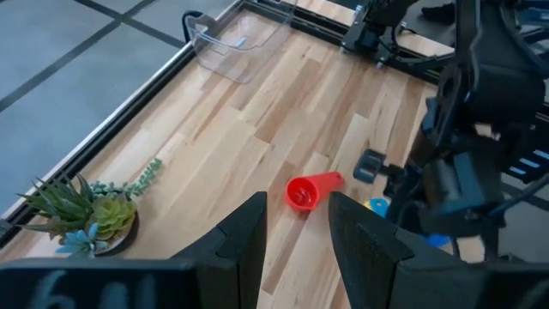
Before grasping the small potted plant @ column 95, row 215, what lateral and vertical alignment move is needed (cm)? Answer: left 26.7 centimeters; down 15.6 centimeters
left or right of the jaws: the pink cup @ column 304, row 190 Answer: right
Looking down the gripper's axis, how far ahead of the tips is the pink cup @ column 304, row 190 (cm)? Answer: about 36.7 centimeters
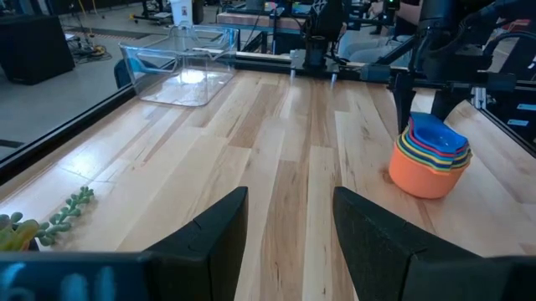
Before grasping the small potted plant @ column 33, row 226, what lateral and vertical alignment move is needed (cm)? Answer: left 17.6 centimeters; down 5.7 centimeters
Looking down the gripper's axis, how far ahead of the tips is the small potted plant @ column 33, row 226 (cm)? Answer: about 6.2 centimeters
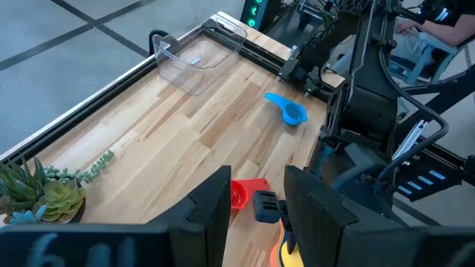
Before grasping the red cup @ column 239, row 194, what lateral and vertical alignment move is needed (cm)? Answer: left 1.1 centimeters; down 24.3 centimeters
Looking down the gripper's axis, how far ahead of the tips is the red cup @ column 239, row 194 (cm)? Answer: about 34.9 centimeters
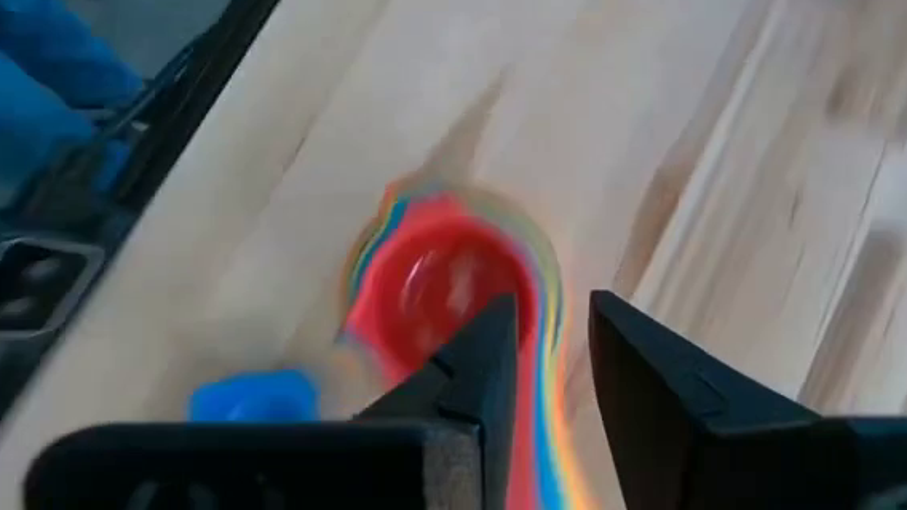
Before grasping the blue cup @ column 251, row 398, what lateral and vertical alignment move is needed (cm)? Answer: left 12.4 centimeters; down 9.5 centimeters
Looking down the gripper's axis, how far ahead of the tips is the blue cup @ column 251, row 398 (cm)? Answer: about 8.8 centimeters
